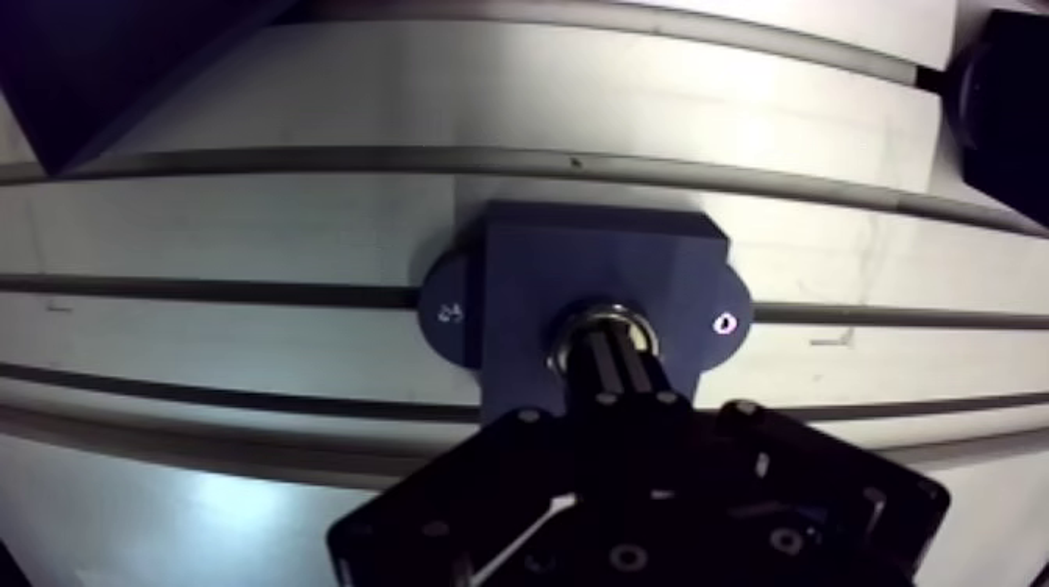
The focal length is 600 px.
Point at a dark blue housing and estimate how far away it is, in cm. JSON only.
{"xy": [515, 281], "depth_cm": 17.9}
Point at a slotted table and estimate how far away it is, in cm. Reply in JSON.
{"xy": [234, 203], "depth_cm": 19.3}
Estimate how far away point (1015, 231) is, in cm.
19.9
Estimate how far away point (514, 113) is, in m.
0.181
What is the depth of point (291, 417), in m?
0.235
